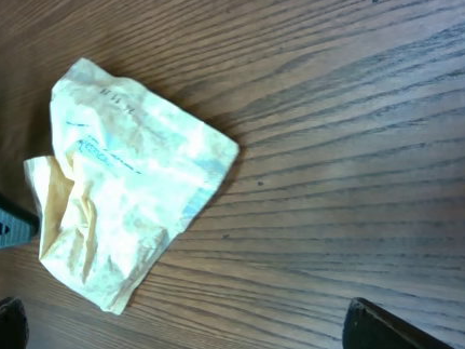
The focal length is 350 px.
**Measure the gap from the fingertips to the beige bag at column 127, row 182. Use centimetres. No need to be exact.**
15

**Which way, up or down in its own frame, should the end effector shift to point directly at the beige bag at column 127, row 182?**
down

